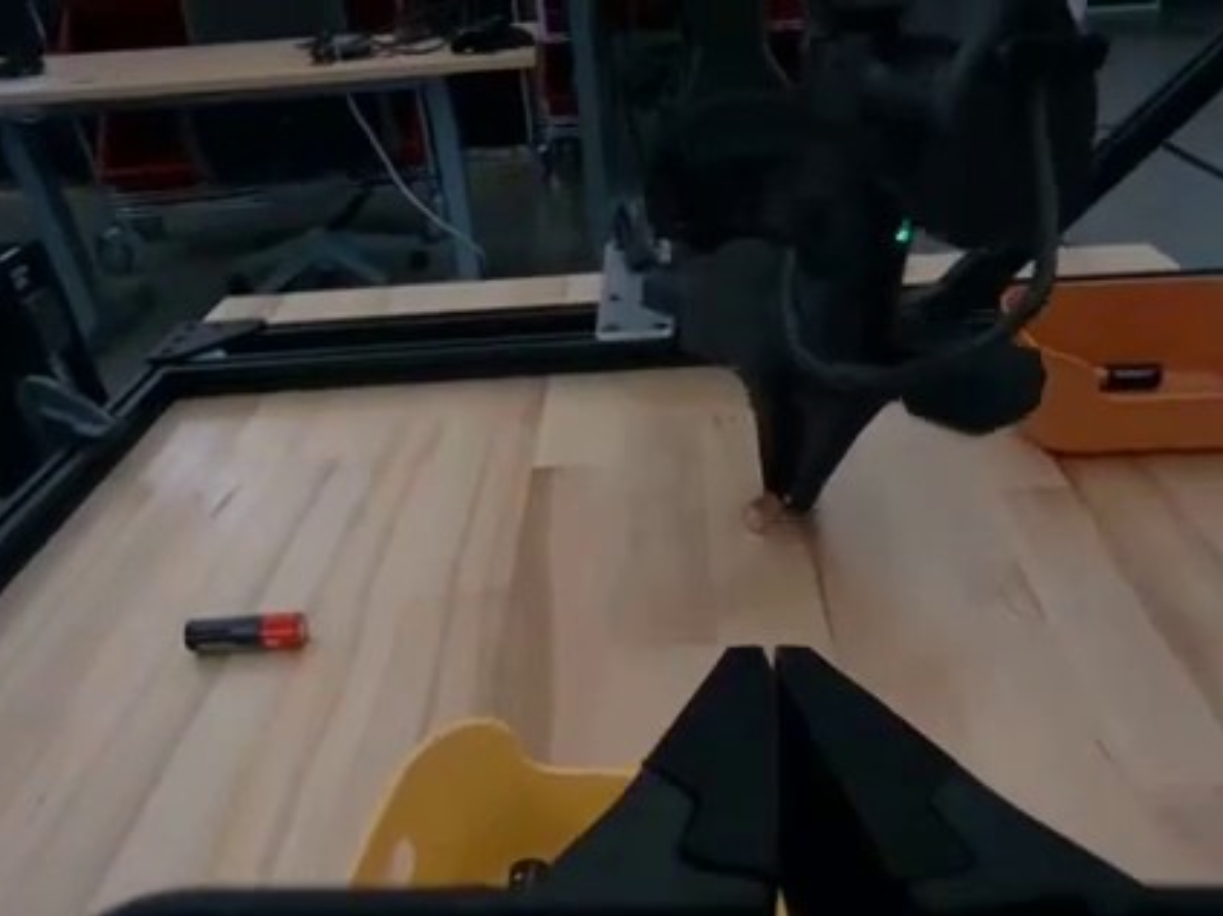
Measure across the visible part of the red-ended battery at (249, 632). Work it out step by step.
Actual span ≈ 5.2 cm
Endpoints: (186, 632), (307, 632)
Span in the image = 307 - 186 = 121 px
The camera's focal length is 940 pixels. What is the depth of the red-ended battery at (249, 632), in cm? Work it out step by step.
Depth = focal length * actual span / span in the image = 940 * 5.2 / 121 = 40.4 cm
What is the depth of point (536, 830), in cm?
29.7
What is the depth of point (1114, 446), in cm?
48.3
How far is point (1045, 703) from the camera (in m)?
0.35
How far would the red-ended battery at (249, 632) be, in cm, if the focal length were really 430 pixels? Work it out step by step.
Depth = focal length * actual span / span in the image = 430 * 5.2 / 121 = 18.5 cm
